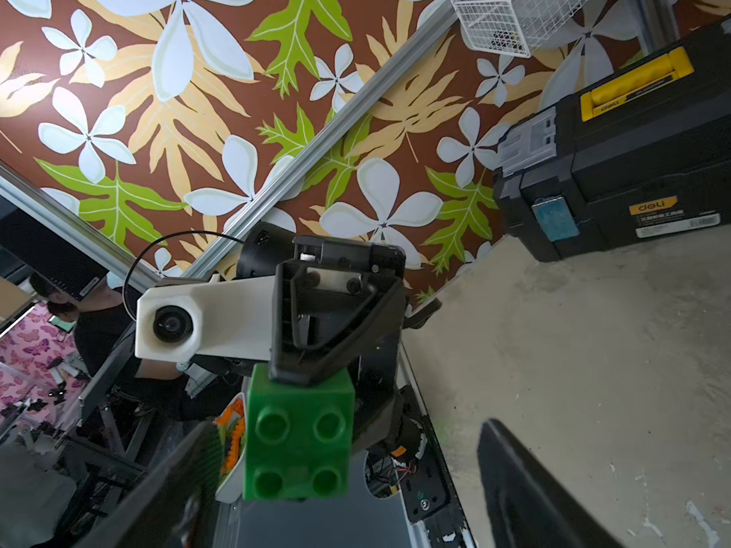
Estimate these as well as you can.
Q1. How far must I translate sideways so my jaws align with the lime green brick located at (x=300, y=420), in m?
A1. left by 0.014

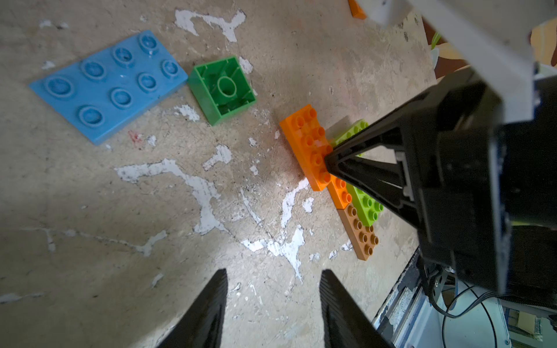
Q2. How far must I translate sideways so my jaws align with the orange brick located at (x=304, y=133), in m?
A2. right by 0.024

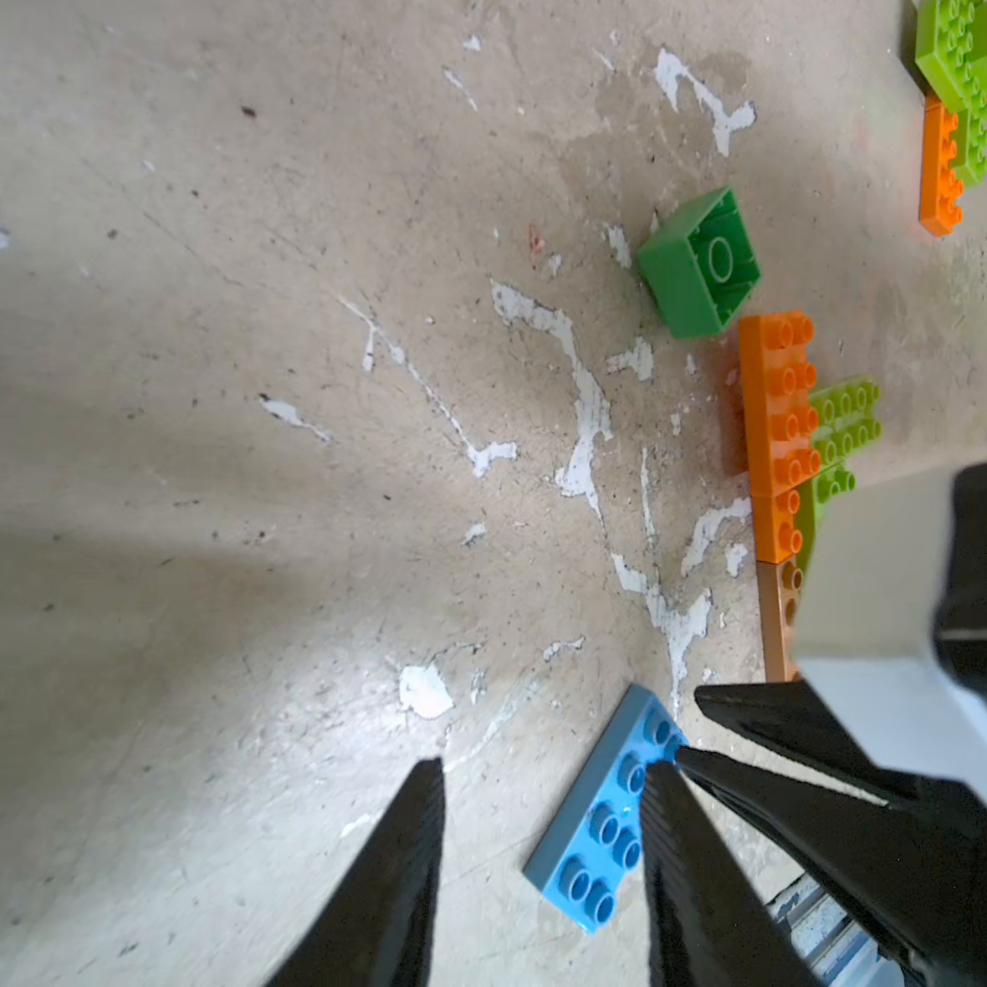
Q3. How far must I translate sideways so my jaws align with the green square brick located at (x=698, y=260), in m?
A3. right by 0.047

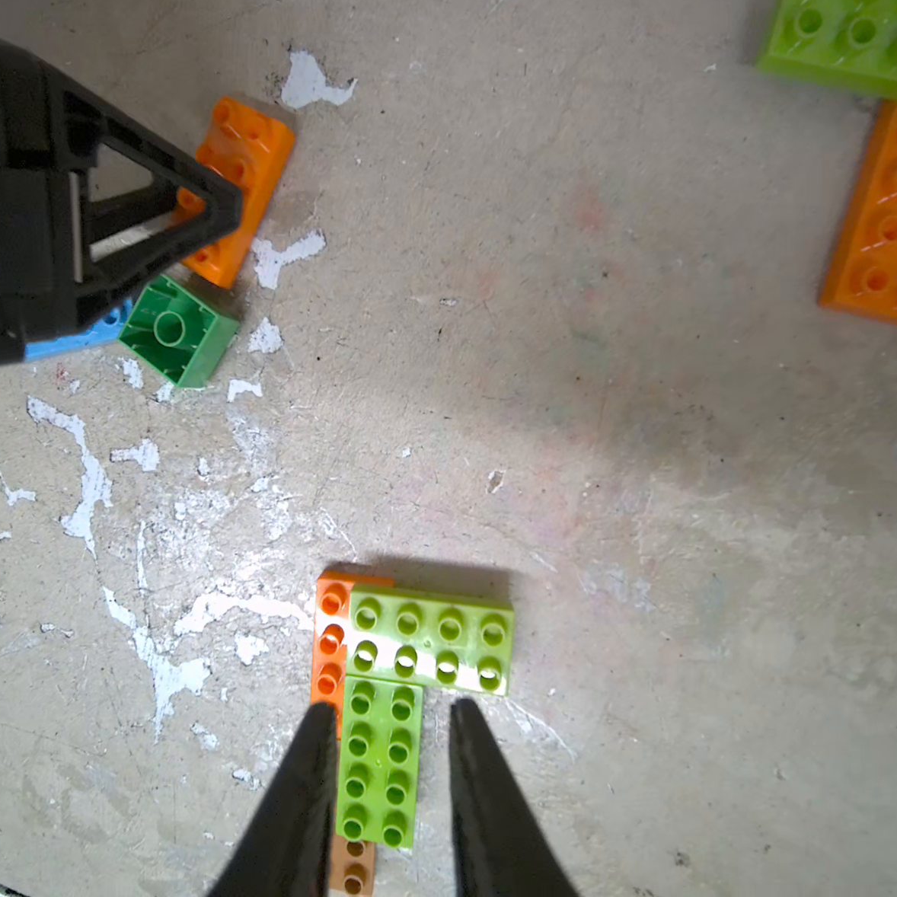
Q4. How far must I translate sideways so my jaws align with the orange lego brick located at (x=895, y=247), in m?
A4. right by 0.172

